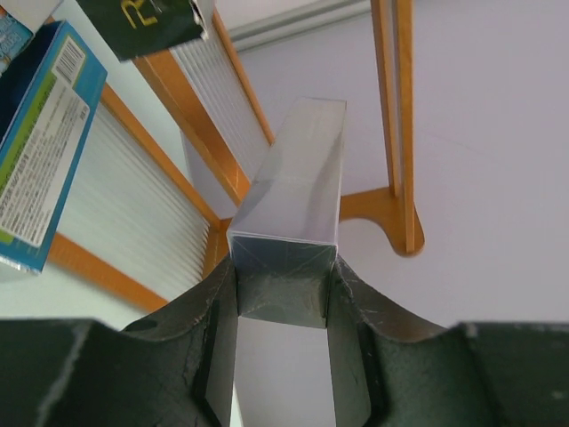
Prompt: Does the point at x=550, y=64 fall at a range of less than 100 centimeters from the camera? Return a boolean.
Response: true

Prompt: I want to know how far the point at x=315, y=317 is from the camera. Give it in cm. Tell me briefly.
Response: 13.1 centimeters or so.

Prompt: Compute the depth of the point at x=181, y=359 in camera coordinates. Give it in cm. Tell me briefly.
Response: 5.8 centimeters.

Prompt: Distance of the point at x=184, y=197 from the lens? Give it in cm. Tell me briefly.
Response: It's about 46.7 centimeters away.

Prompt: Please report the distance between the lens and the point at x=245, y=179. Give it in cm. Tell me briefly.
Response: It's about 27.3 centimeters away.

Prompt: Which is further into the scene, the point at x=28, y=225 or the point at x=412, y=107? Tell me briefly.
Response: The farther one is the point at x=412, y=107.

